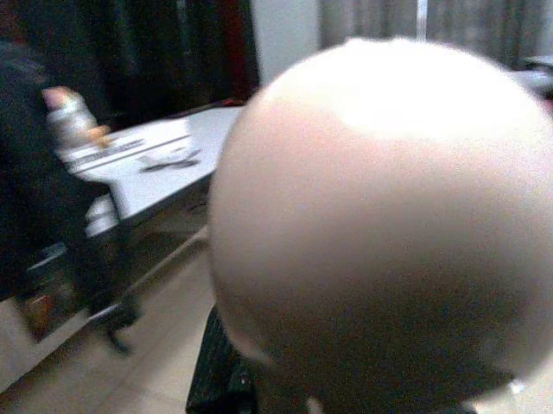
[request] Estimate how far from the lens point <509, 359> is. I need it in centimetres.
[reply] 6.3
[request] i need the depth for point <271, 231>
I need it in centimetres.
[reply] 6.1
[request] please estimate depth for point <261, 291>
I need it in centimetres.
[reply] 6.5
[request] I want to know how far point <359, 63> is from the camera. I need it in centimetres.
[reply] 6.5
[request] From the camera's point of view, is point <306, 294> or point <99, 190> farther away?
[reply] point <99, 190>
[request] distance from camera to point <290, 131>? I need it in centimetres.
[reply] 6.3
